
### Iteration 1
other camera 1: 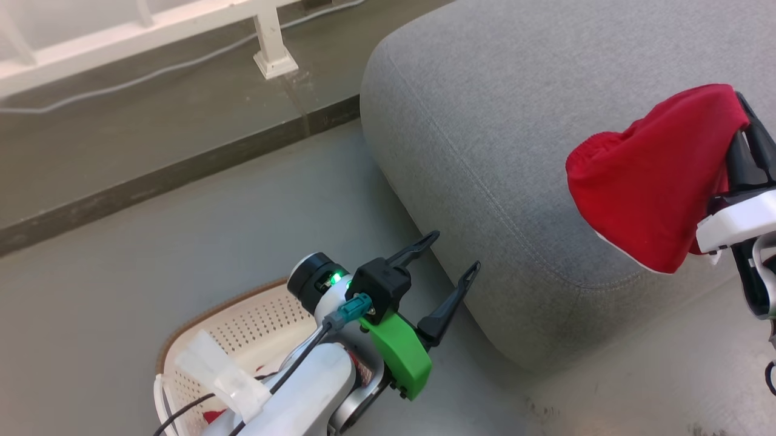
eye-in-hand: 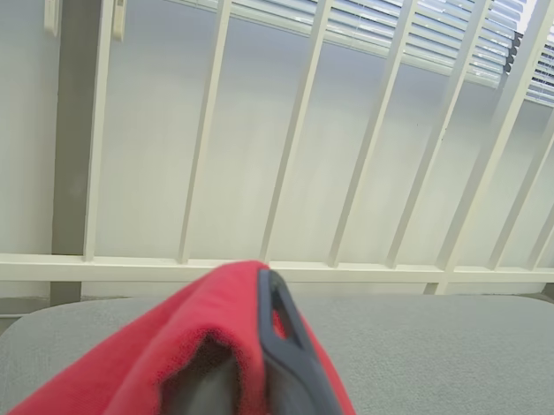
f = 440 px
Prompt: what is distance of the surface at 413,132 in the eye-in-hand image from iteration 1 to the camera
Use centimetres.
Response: Measured from the camera, the surface at 413,132 in the eye-in-hand image from iteration 1 is 110.2 cm away.


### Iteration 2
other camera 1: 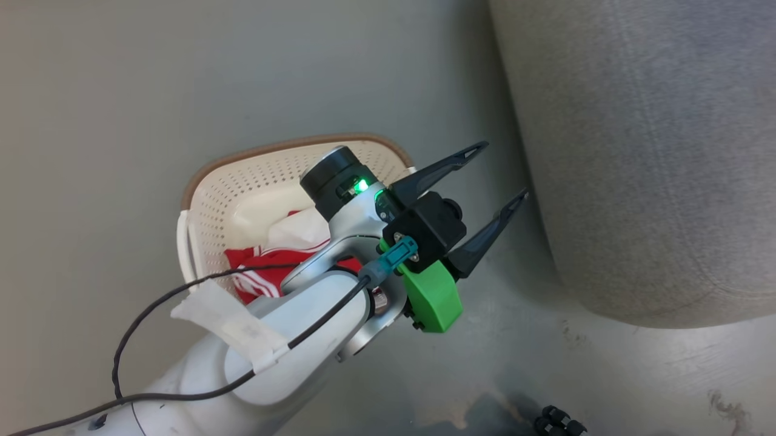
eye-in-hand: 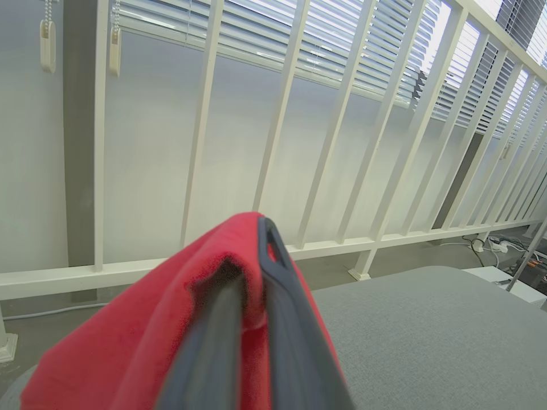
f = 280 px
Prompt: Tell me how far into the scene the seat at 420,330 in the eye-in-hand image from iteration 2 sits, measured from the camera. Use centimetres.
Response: Looking through the camera, the seat at 420,330 in the eye-in-hand image from iteration 2 is about 46.7 cm away.

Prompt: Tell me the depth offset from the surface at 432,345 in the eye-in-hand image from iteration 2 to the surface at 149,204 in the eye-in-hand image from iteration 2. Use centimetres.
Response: From the viewpoint, the surface at 149,204 in the eye-in-hand image from iteration 2 is farther than the surface at 432,345 in the eye-in-hand image from iteration 2 by approximately 35.1 cm.

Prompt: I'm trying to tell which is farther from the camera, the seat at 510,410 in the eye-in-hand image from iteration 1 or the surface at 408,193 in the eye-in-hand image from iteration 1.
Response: Of the two, the seat at 510,410 in the eye-in-hand image from iteration 1 and the surface at 408,193 in the eye-in-hand image from iteration 1, the farther is the surface at 408,193 in the eye-in-hand image from iteration 1.

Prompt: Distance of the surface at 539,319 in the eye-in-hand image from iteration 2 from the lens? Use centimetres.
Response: From the lens, the surface at 539,319 in the eye-in-hand image from iteration 2 is about 62.7 cm away.

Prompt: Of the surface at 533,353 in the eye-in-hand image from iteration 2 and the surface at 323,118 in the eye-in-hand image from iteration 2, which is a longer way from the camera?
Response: Of the two, the surface at 533,353 in the eye-in-hand image from iteration 2 and the surface at 323,118 in the eye-in-hand image from iteration 2, the farther is the surface at 323,118 in the eye-in-hand image from iteration 2.

